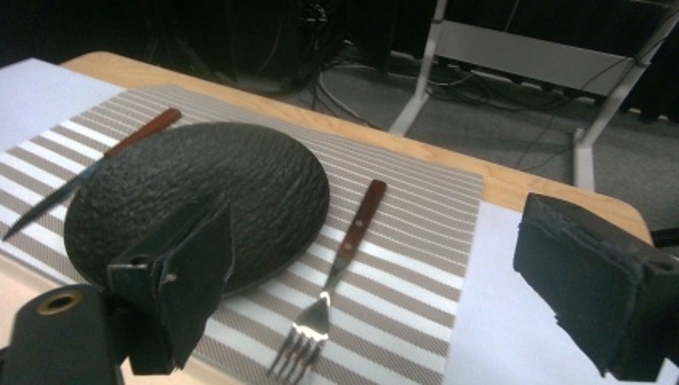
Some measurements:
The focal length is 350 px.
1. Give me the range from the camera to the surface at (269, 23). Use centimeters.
Around 145.3 centimeters.
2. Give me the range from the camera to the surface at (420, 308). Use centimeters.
Around 25.6 centimeters.
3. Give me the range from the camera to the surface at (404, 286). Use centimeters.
Around 26.7 centimeters.
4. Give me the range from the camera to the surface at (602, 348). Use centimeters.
Around 6.8 centimeters.
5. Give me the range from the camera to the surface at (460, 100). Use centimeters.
Around 177.2 centimeters.
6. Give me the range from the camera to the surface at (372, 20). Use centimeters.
Around 164.4 centimeters.
